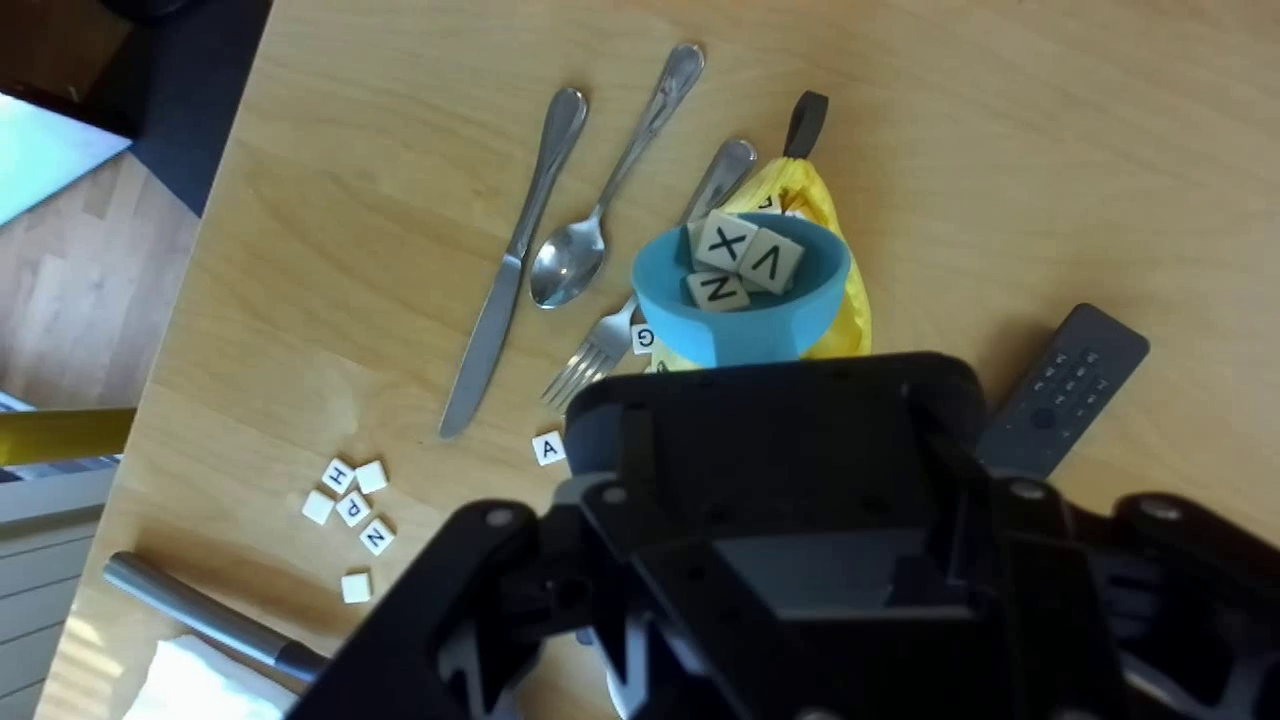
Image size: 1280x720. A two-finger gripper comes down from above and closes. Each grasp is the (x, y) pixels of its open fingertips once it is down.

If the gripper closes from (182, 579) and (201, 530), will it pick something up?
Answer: No

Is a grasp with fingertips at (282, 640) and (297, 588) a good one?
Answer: No

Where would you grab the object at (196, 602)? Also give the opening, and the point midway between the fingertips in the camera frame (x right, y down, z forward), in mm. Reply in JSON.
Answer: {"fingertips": [[223, 653], [237, 570]], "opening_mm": 61, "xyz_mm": [-296, 176, 524]}

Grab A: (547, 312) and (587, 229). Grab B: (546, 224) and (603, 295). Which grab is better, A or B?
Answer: B

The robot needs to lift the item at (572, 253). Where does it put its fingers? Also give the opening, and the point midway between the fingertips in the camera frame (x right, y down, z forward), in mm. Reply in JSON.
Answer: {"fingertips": [[533, 244], [609, 283]], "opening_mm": 58, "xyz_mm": [-49, -67, 484]}

